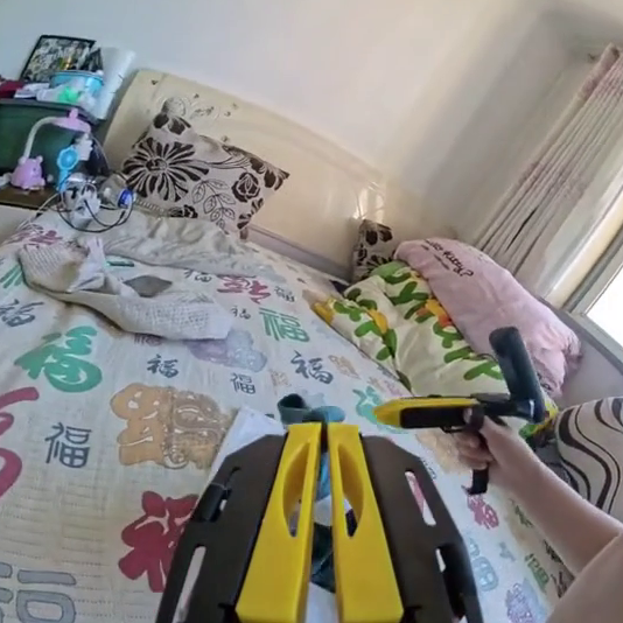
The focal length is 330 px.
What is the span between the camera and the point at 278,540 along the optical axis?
6.3cm

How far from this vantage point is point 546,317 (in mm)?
928

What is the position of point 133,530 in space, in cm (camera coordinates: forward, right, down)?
(24.4, -18.3, 20.0)

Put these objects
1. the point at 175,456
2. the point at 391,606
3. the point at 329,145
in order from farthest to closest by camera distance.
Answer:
the point at 329,145 > the point at 175,456 > the point at 391,606

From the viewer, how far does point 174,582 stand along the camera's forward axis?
0.05 meters

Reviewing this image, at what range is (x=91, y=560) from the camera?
195 mm

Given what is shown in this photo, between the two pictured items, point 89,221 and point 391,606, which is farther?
point 89,221

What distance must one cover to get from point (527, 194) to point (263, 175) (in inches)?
46.93

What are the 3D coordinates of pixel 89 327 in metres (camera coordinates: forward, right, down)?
(0.488, -0.373, 0.002)

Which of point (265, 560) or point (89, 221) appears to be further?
point (89, 221)

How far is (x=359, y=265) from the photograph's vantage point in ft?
5.15

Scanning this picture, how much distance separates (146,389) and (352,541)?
455 mm

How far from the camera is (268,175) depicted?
1.27 metres

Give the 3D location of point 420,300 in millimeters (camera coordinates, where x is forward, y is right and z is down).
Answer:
(1129, 378, -51)

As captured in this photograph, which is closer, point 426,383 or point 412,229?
point 426,383

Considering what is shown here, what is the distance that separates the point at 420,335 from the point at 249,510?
977 millimetres

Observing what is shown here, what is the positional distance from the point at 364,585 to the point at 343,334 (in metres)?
0.92

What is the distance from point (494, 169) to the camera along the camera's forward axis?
66.35 inches

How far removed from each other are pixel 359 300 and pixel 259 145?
32.90 inches

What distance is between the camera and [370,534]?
6.4 centimetres

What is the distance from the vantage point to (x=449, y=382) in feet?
2.79

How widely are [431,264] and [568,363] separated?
0.62 meters

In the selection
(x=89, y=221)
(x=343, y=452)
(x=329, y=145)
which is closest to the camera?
(x=343, y=452)
